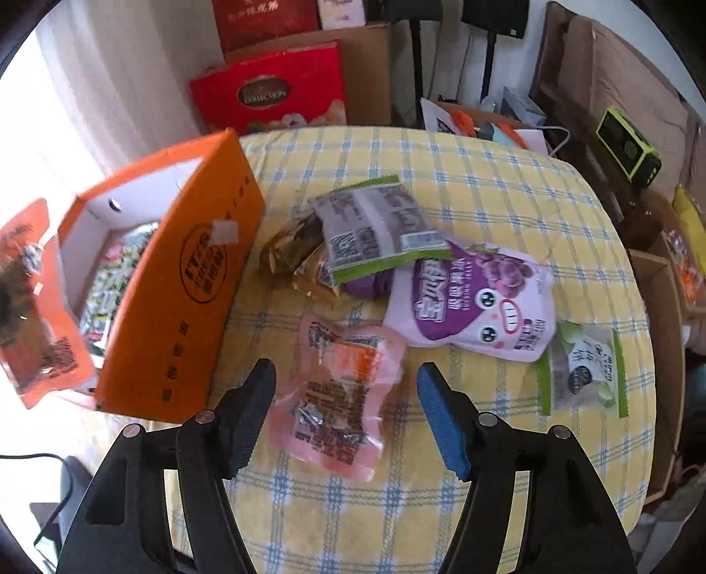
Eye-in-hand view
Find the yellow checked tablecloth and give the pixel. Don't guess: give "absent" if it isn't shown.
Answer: (485, 176)
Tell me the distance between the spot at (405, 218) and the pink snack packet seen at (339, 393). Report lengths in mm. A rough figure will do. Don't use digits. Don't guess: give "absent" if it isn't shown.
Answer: ninety-seven millimetres
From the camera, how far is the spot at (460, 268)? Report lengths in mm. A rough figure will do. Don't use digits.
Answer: one hundred thirty-nine millimetres
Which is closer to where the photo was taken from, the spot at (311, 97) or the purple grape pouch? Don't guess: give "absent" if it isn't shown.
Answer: the purple grape pouch
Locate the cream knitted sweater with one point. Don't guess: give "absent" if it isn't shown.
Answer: absent
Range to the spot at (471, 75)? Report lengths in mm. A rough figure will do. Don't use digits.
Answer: six hundred twenty-one millimetres
